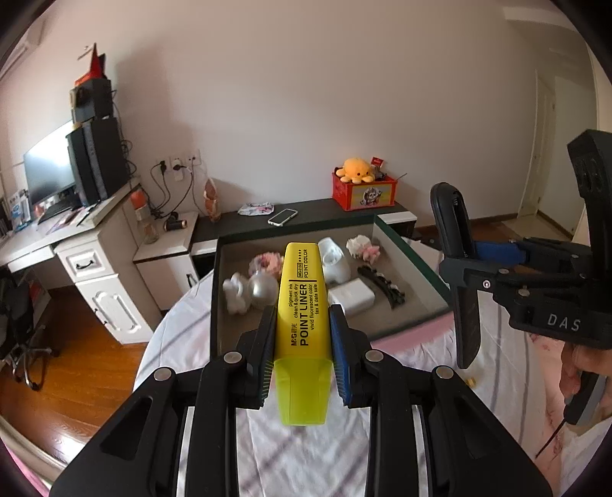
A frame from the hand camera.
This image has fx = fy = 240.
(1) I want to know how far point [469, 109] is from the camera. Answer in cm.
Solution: Maybe 123.4cm.
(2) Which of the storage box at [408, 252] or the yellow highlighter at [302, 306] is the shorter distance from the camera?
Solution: The yellow highlighter, by the look of it.
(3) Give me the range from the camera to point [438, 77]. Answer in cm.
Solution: 107.1cm from the camera.
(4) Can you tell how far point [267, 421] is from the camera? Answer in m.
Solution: Looks like 0.185m.
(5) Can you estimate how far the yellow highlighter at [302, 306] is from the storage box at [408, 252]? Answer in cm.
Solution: That's roughly 26.7cm.
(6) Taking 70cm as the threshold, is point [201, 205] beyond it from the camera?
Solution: Yep
